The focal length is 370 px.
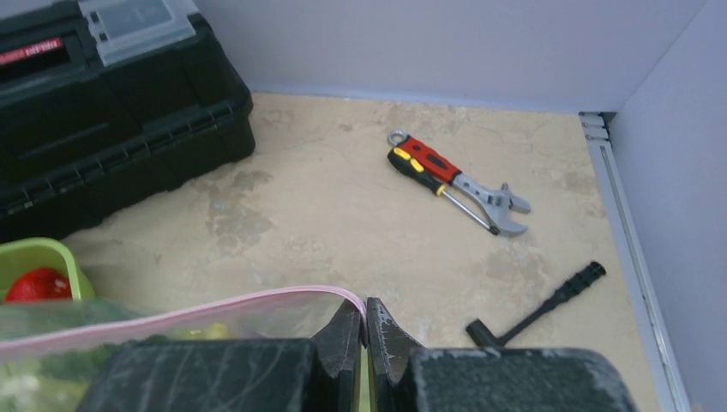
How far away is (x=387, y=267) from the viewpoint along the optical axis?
0.498 m

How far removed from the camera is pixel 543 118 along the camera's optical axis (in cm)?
64.3

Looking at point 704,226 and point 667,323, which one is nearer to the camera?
point 704,226

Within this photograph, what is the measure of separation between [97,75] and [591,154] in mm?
689

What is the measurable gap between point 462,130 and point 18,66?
1.911ft

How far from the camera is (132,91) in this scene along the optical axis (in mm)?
416

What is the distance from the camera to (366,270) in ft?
1.628

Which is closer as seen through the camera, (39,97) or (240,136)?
(39,97)

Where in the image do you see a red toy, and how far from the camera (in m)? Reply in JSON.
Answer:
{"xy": [35, 285], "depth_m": 0.424}

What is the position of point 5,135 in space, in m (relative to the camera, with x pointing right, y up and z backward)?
(-0.374, 0.077, -0.378)

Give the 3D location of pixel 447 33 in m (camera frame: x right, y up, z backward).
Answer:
(0.118, 0.268, -0.560)

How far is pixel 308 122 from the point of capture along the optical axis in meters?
0.633

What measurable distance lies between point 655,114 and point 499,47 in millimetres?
258

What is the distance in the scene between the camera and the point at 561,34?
0.545 meters

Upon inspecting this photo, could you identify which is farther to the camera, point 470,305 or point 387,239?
point 387,239

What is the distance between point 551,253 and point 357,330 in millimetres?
480

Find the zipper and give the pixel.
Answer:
(255,297)

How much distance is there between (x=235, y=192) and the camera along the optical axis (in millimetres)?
559

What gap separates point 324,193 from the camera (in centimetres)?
55.8
